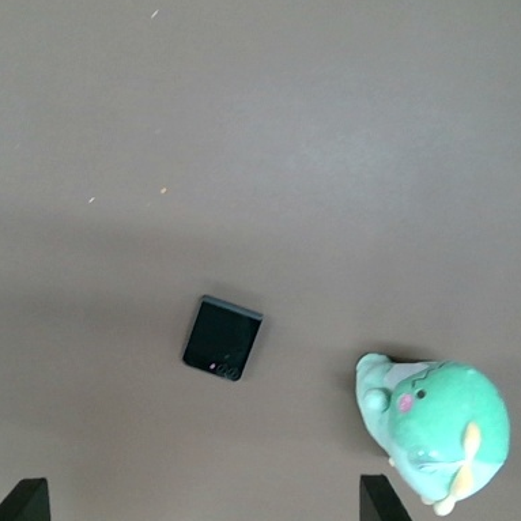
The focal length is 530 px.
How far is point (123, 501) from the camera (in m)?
0.656
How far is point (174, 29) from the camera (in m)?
0.544
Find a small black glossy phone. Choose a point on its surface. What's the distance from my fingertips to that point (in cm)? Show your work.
Where the fingertips would meet: pixel (205, 486), depth ≈ 16.4 cm
Small black glossy phone: pixel (226, 327), depth ≈ 59.5 cm
Forward = object depth − fingertip depth = 59.5 − 16.4 = 43.1 cm
Right of the fingertips ≈ -0.4 cm
Down from the fingertips ≈ -2.3 cm
Total distance = √(forward² + right² + down²) = √(43.1² + (-0.4)² + (-2.3)²) = 43.2 cm
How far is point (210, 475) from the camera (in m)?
0.643
